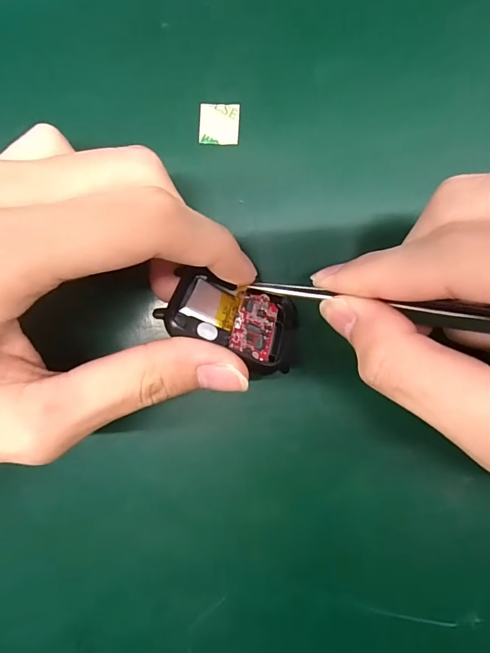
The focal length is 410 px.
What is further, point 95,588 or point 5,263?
point 95,588

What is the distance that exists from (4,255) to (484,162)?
215 mm

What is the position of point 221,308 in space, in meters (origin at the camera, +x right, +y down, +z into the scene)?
(-0.009, -0.007, 0.147)

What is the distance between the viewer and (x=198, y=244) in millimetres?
123

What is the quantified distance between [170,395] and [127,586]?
0.337 feet

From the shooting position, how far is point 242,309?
150 mm

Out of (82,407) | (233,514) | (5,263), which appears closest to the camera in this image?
(5,263)

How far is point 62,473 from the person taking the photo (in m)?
0.175

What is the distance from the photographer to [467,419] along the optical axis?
10.9cm

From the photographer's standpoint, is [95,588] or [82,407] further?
[95,588]

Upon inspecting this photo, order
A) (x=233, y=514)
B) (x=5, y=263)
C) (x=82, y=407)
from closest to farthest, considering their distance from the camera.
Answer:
(x=5, y=263), (x=82, y=407), (x=233, y=514)

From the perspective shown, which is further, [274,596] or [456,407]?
[274,596]

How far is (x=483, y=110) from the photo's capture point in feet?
0.648

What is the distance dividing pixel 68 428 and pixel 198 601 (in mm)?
105

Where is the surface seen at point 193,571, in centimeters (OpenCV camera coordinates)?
(-2.1, 10.2, 17.1)

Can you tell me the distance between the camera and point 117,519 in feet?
0.578

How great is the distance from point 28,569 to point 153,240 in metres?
0.161

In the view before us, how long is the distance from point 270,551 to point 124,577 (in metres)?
0.064

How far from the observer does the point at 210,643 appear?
172mm

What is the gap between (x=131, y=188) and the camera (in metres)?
0.107

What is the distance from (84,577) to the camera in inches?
7.02

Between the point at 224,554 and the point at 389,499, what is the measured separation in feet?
0.233

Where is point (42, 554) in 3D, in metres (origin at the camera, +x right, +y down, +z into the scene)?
(-0.088, 0.099, 0.179)
